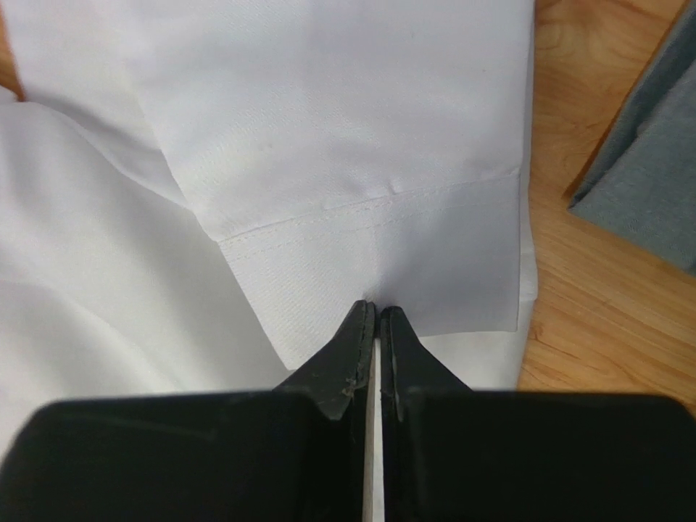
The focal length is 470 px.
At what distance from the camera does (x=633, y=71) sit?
0.14 meters

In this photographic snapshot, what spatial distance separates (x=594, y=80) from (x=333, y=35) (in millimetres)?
87

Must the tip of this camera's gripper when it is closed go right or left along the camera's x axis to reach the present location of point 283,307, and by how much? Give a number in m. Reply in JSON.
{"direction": "left", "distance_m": 0.033}

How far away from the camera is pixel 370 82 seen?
15.1 centimetres

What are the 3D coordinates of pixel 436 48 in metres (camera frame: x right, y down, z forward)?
(0.028, -0.067, 0.145)

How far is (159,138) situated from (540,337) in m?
0.17

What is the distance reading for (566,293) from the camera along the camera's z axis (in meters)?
0.18

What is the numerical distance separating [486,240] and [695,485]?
0.419 ft

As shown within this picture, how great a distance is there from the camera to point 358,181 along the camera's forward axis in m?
0.16

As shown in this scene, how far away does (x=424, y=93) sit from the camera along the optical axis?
0.15 m

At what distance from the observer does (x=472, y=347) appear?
0.599 feet

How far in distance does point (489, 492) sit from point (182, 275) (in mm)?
183

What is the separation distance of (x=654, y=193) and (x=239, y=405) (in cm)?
15.6

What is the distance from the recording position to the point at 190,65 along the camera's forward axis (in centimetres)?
16.1

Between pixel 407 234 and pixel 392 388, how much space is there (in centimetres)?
7.9

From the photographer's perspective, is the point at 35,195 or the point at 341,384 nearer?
the point at 341,384

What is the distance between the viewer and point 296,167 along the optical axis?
16.2cm

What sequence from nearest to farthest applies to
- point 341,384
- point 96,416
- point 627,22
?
point 96,416 → point 341,384 → point 627,22

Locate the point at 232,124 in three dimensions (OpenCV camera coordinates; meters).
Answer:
(-0.039, -0.047, 0.163)

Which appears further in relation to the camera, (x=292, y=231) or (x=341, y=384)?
(x=292, y=231)

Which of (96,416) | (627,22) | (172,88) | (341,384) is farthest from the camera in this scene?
(172,88)

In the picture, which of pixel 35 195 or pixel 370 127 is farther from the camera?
pixel 35 195

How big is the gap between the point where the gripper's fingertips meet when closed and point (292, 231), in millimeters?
43

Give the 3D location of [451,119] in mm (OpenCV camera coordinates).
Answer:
(34, -46, 150)

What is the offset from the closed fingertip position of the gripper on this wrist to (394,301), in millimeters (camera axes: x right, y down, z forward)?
(5, -3, 2)

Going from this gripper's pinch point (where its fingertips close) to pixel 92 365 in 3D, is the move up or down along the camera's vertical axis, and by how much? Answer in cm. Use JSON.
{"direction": "down", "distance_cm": 3.2}

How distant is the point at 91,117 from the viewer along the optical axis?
0.18 meters
